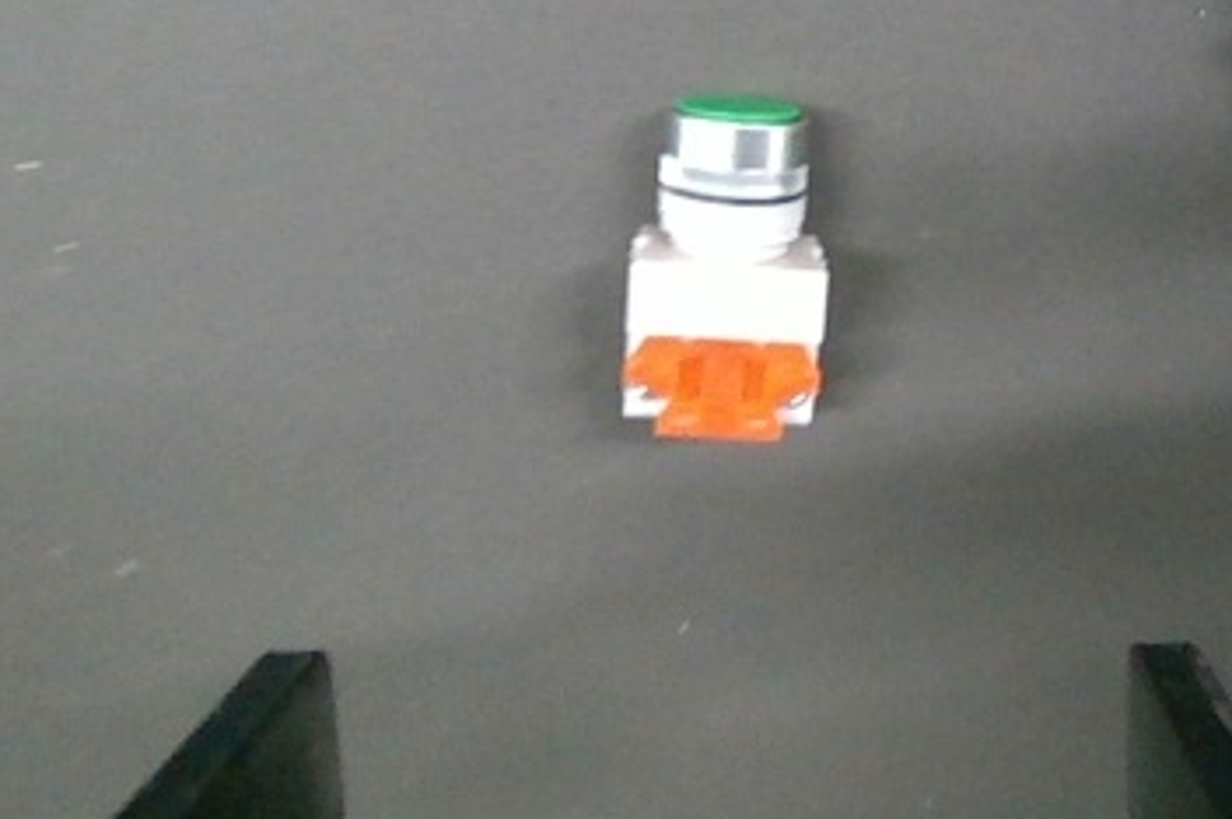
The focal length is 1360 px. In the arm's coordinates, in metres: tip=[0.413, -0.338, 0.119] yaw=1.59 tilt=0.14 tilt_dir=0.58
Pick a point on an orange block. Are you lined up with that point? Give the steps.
Orange block: at (722, 386)
Going straight down, the gripper lands at: (729, 446)
Offset right in the picture ≈ -0.001 m
Offset up in the picture ≈ 0.012 m
Picture right, in the arm's axes = (cos(yaw), sin(yaw)) = (cos(1.59), sin(1.59)) = (-0.019, 1.000)
Picture up, in the arm's axes = (-sin(yaw), cos(yaw)) = (-1.000, -0.019)
Move = offset right · picture right + offset up · picture up = -0.001 · (-0.019, 1.000) + 0.012 · (-1.000, -0.019) = (-0.012, -0.001) m
Goal = tip + move = (0.413, -0.338) + (-0.012, -0.001) = (0.401, -0.339) m
Distance to move = √((-0.012)² + (-0.001)²) = 0.012 m
Lined up (within 0.02 m)? 0.012 < 0.02, so yes
